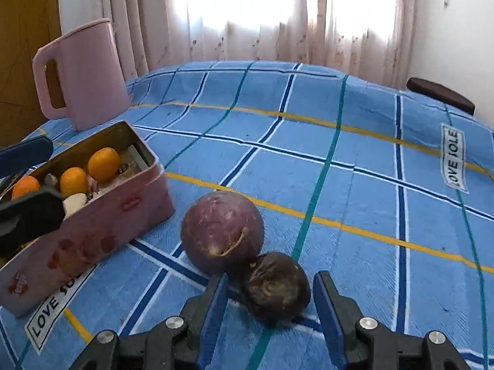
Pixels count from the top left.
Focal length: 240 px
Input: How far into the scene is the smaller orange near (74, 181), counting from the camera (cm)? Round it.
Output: 18 centimeters
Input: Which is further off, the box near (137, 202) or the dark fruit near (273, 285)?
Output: The box
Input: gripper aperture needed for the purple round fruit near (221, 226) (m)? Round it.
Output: 0.05 meters
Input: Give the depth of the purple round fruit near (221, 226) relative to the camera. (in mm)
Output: 119 millimeters
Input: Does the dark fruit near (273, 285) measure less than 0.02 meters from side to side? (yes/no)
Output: No
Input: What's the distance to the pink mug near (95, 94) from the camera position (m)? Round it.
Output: 0.32 meters
